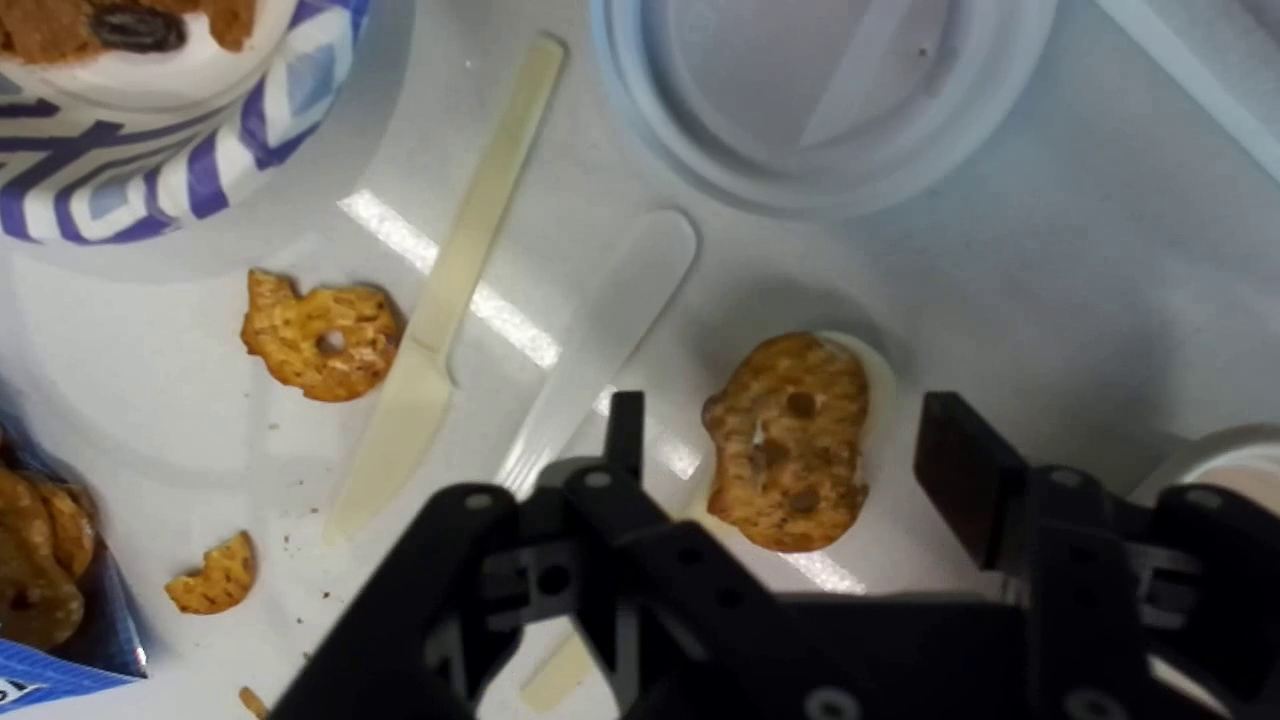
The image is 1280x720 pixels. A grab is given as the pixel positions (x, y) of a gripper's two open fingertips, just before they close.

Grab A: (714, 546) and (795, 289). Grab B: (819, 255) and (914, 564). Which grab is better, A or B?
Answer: A

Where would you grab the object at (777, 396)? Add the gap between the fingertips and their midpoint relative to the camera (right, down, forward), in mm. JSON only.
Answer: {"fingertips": [[747, 277], [835, 583]], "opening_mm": 88, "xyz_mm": [38, 19, 189]}

